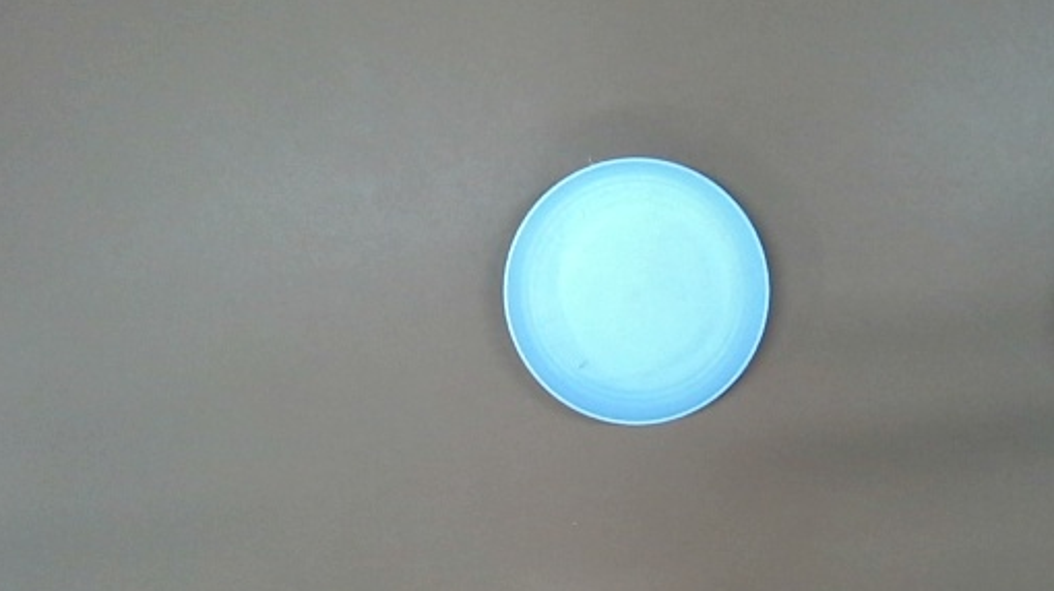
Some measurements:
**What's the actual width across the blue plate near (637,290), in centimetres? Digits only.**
19.9

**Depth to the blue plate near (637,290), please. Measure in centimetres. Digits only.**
61.5

